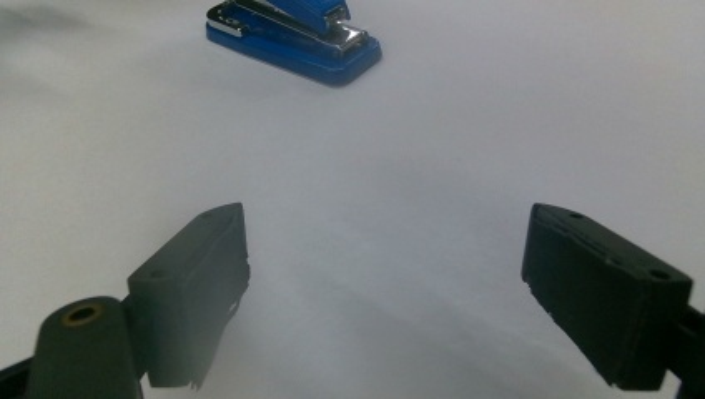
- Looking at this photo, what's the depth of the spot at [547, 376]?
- It's about 0.114 m away.
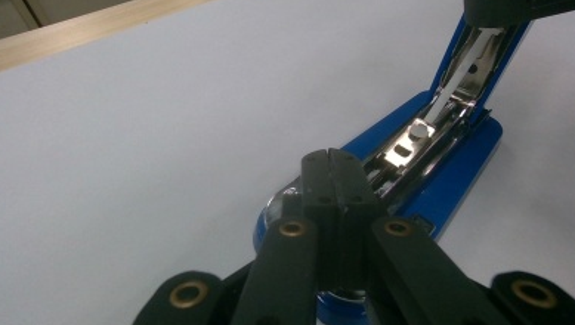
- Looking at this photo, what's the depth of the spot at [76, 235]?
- It's about 0.133 m away.
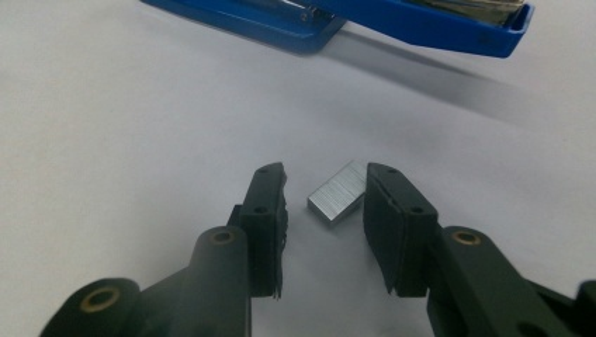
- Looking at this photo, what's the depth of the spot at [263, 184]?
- It's about 0.084 m away.
